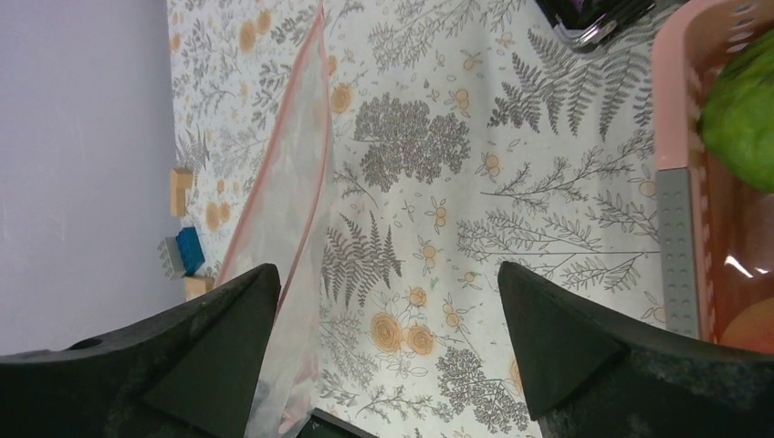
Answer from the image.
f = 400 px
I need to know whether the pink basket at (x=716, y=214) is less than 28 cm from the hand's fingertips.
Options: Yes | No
Yes
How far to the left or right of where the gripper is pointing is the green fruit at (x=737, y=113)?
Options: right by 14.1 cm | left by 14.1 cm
right by 14.1 cm
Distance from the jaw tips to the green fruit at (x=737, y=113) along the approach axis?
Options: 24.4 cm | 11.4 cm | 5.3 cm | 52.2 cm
5.3 cm
